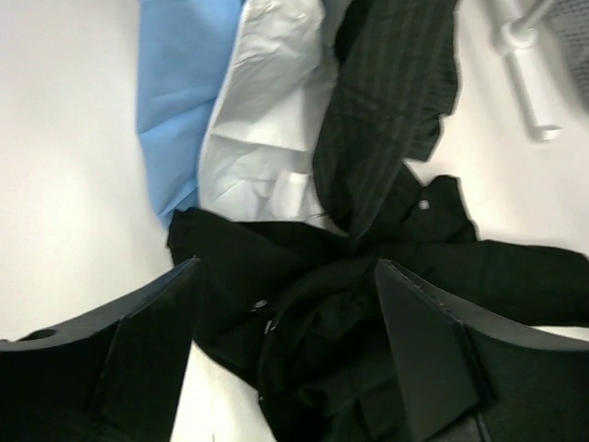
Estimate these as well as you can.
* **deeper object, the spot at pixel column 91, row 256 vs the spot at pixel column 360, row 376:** spot at pixel column 91, row 256
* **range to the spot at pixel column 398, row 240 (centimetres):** 41.0
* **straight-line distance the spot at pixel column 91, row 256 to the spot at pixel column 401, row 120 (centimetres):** 38.0
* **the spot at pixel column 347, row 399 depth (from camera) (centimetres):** 31.9
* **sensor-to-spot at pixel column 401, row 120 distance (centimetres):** 27.0
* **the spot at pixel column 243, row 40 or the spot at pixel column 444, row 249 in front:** spot at pixel column 243, row 40
